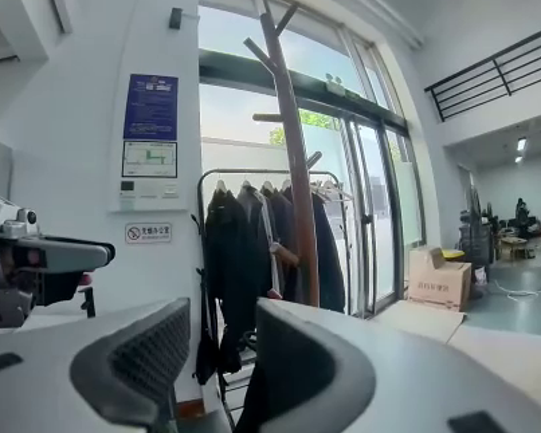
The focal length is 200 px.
Which is closer: the coats at x=230, y=244, the pole at x=294, y=170? Format: JSON
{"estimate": "pole"}

Is it the case that the point at x=181, y=75 is closer to the camera than the point at x=399, y=125? Format: JSON
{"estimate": true}

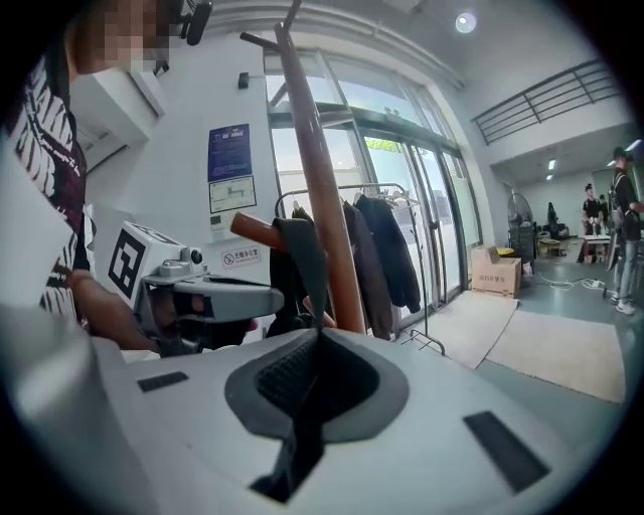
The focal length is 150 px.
Which is closer: the peg at x=252, y=229, the point at x=435, y=172? Format: JSON
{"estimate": "peg at x=252, y=229"}

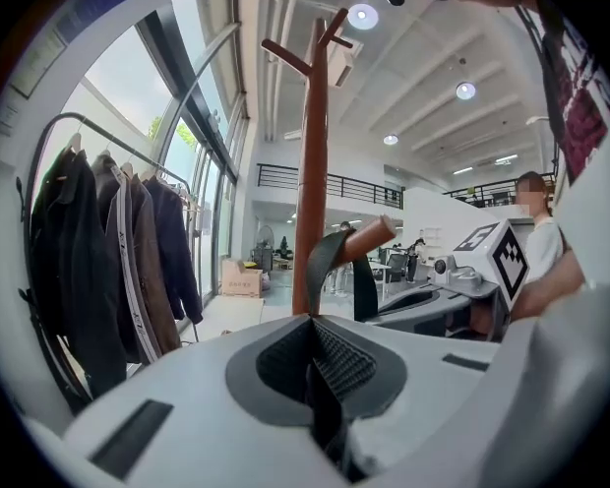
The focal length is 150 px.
Which is closer: the point at x=368, y=319, the point at x=369, y=204? Format: JSON
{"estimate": "point at x=368, y=319"}

